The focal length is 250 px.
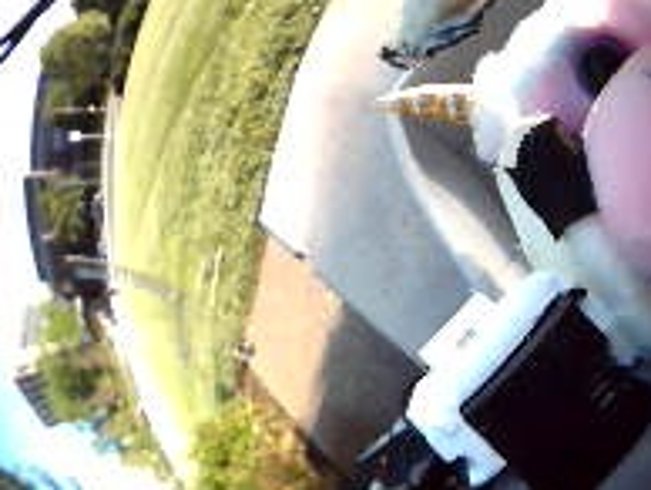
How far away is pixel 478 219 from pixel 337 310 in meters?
1.073

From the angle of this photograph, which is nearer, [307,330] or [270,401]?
[307,330]

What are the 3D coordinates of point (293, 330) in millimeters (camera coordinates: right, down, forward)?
(-187, 486, 1420)

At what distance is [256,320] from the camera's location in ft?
5.532

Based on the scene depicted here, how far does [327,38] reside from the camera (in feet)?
1.118

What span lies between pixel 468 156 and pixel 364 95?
0.566 ft

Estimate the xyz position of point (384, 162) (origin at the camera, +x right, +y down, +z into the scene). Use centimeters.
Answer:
(7.4, -10.6, 31.5)

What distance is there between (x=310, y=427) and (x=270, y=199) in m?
1.658

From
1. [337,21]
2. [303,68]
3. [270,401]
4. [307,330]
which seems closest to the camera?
[337,21]

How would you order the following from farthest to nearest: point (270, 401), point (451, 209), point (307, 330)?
point (270, 401) → point (307, 330) → point (451, 209)

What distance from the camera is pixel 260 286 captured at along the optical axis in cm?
159.4

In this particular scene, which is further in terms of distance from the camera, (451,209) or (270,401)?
(270,401)

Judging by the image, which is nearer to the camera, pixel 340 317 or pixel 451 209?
pixel 451 209

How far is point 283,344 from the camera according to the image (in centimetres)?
151.7

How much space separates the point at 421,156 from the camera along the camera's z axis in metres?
0.139

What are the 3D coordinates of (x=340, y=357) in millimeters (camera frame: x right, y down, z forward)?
(69, 555, 1200)

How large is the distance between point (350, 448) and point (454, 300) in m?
1.523

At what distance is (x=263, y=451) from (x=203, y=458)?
17.62 inches

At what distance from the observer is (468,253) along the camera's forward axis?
11.5cm

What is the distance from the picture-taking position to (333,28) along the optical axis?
0.329m

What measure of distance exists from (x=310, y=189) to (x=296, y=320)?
1107 millimetres

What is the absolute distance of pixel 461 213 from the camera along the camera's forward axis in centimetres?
13.5

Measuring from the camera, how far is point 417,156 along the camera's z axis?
13.6 cm
